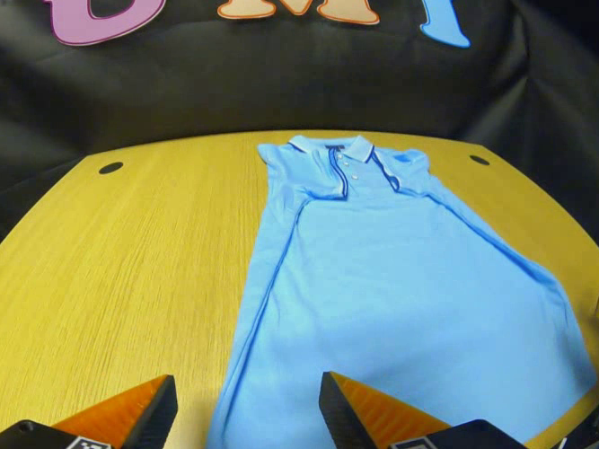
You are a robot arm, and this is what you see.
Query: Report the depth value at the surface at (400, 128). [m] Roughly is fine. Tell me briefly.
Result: Seen from the camera, the surface at (400, 128) lies at a depth of 0.66 m.
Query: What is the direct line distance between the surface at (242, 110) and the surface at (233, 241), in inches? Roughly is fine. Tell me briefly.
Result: Straight-line distance, the surface at (242, 110) to the surface at (233, 241): 16 in.
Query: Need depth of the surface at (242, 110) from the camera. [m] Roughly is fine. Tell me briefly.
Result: The distance between the lens and the surface at (242, 110) is 0.58 m.
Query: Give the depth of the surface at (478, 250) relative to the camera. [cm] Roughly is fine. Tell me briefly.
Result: The estimated depth of the surface at (478, 250) from the camera is 30 cm.
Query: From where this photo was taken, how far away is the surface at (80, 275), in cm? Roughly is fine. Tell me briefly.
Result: The range from the camera to the surface at (80, 275) is 25 cm.
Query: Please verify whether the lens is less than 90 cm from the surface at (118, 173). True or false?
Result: True
